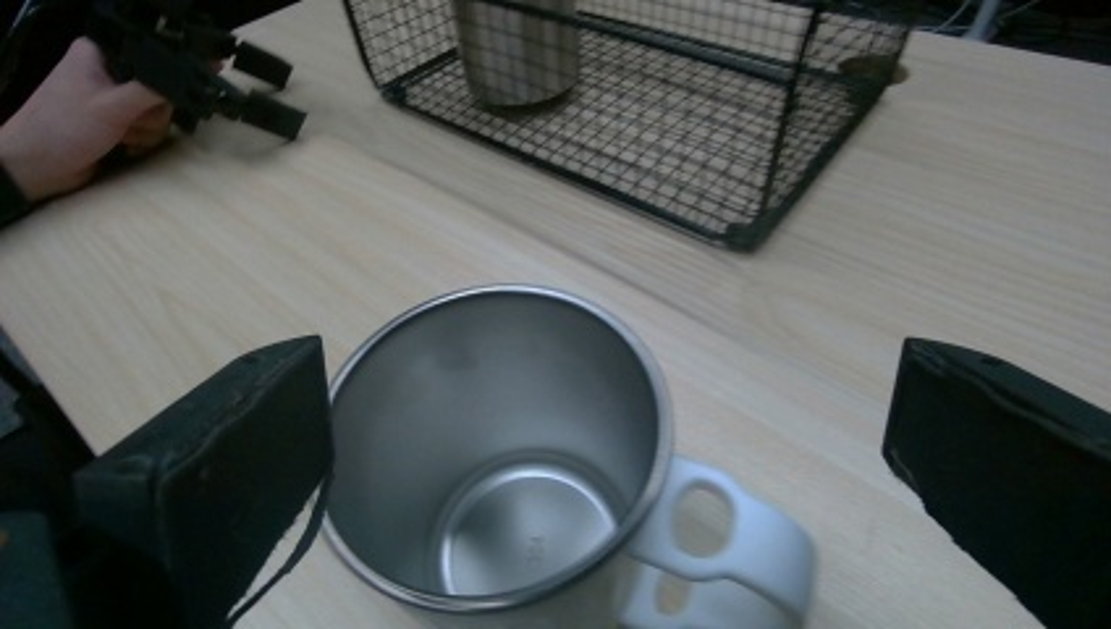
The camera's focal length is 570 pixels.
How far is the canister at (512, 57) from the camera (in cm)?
39.7
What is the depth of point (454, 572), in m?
0.210
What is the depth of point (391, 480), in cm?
19.3
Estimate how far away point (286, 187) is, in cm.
38.3
